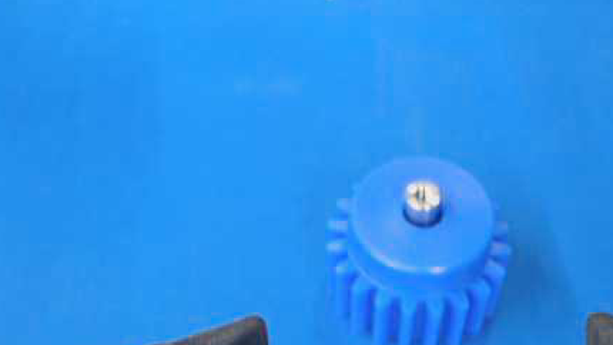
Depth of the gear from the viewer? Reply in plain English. Seen from the camera, the gear lies at a depth of 29.9 cm.
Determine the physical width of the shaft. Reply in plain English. Edge to edge, the shaft spans 1.3 cm.
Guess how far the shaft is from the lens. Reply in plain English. The shaft is at a depth of 30.7 cm.
